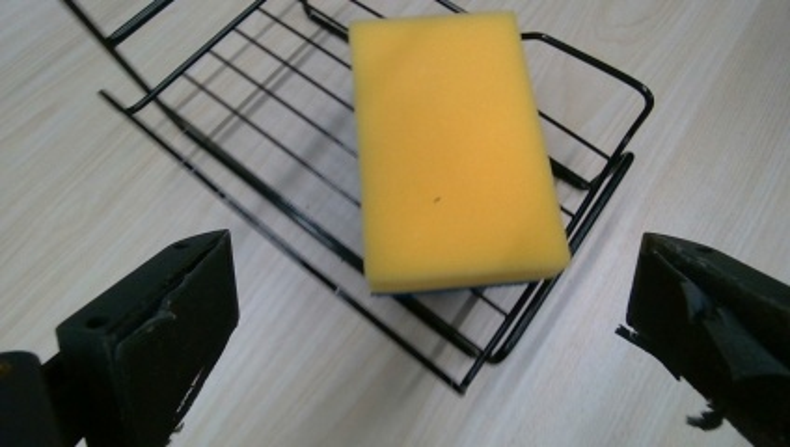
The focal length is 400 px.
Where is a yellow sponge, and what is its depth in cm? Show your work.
Pixel: (451, 151)
Edges: (361, 159), (545, 144)
Apparent size = sqrt((545 - 361)^2 + (159 - 144)^2) = 185 px
Real size ≈ 6.9 cm
Distance from the camera = focal length * real size / apparent size = 400 * 6.9 / 185 = 14.9 cm
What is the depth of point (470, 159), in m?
0.150
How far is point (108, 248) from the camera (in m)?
0.202
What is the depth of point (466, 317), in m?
0.192
